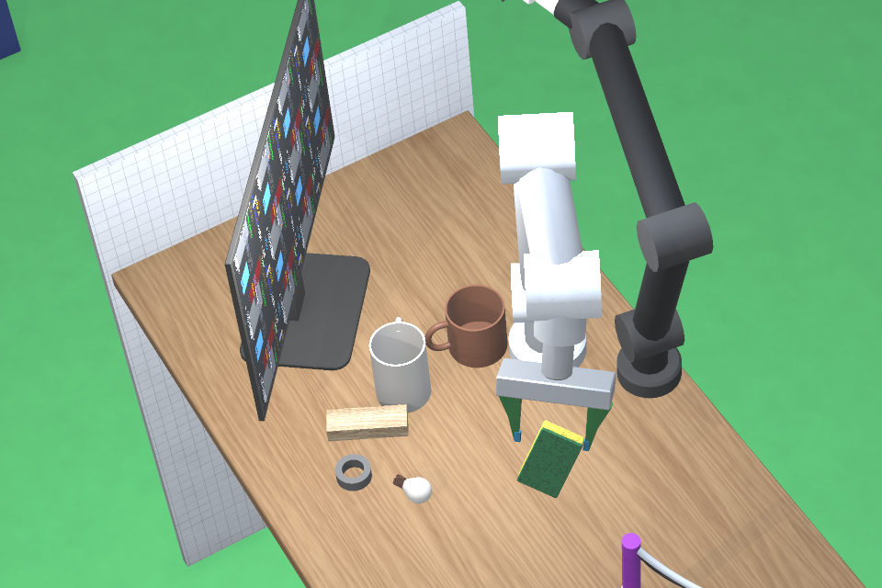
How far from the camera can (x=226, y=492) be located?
407.7 centimetres

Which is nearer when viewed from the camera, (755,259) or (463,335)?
(463,335)

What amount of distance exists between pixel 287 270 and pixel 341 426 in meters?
0.240

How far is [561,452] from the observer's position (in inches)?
117.49

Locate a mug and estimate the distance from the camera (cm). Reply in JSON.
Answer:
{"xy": [400, 365], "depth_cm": 323.4}

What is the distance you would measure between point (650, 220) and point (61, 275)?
6.520ft

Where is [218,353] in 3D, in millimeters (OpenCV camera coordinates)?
(-337, 90, 3417)

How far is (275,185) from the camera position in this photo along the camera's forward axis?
10.387 ft

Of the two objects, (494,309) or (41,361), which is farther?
(41,361)

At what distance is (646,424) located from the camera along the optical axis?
327.7 centimetres

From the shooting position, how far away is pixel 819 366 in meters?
4.364

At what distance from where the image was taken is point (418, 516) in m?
3.203

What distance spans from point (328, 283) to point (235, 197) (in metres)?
0.219

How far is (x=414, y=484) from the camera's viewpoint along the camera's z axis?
125.74 inches

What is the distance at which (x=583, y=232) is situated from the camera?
4.622 meters

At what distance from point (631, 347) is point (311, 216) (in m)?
0.544

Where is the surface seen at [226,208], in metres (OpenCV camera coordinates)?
(-0.338, -0.135, 3.567)

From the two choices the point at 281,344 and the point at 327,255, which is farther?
the point at 327,255
